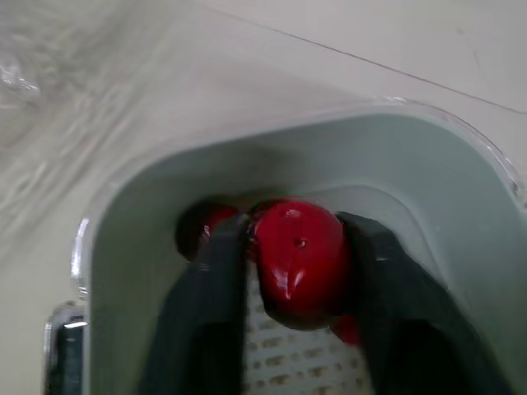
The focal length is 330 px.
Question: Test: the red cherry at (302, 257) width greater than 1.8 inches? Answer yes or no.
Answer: no

